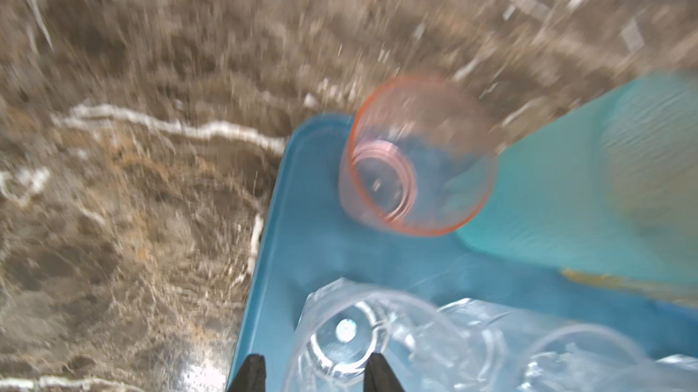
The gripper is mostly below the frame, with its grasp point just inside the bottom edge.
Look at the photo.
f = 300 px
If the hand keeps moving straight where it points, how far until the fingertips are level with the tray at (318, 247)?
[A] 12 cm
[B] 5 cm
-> A
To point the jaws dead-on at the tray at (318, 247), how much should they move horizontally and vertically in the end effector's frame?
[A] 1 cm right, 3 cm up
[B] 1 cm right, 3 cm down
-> B
